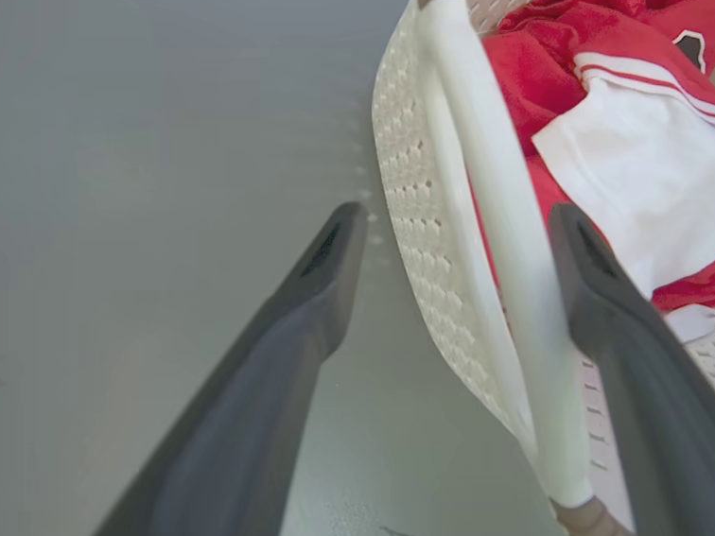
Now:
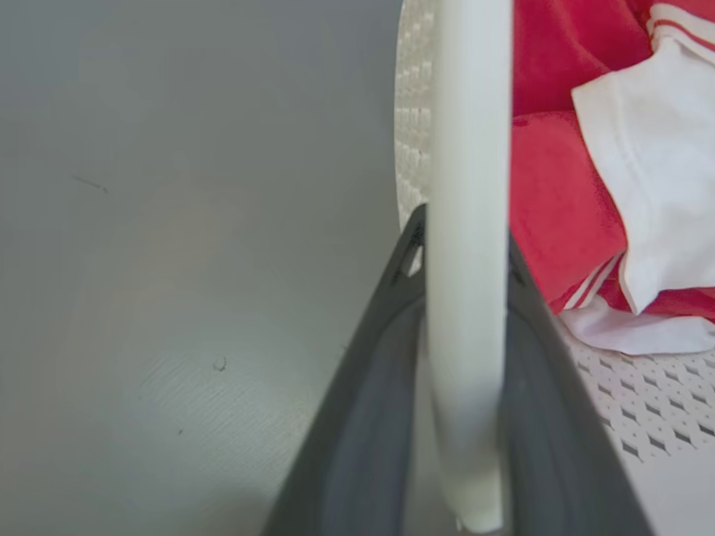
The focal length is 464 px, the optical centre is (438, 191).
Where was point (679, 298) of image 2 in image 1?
[671, 292]
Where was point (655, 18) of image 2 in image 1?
[580, 65]
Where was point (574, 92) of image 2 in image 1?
[534, 138]
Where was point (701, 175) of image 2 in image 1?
[651, 177]
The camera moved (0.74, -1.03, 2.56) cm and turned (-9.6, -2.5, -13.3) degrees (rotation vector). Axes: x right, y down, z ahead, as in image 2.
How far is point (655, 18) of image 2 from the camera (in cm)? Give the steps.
Match in image 1: (580, 65)
Lens distortion: small
Corrected for the turn = (580, 65) rotated by (9.6, 2.5, 13.3) degrees = (648, 17)
Shift in x = 648 − 655 = -7 px, too small to triangulate
Depth by eye ≈ 15.6 cm
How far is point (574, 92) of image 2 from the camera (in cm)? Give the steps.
Match in image 1: (534, 138)
Lens distortion: small
Corrected for the turn = (534, 138) rotated by (9.6, 2.5, 13.3) degrees = (578, 84)
Shift in y = 84 − 92 = -8 px, too small to triangulate
Depth by eye ≈ 15.9 cm
